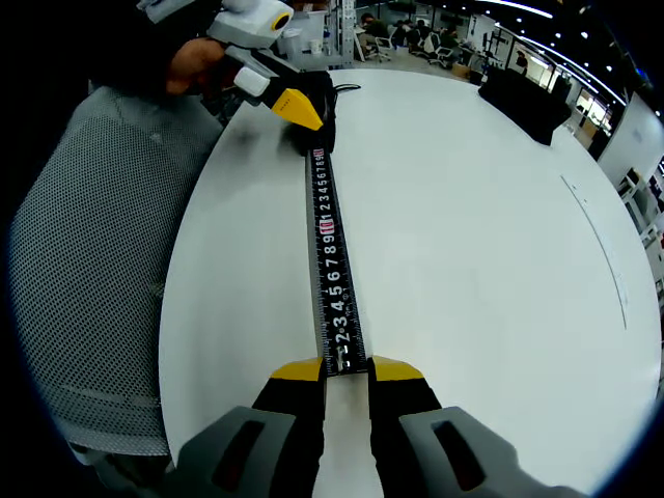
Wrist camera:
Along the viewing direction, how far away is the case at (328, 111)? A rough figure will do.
18 cm
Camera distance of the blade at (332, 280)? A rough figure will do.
14 cm
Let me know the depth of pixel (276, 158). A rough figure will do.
23 cm
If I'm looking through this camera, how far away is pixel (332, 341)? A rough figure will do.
12 cm
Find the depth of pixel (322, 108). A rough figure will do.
18 cm
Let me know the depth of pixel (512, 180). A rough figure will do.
21 cm
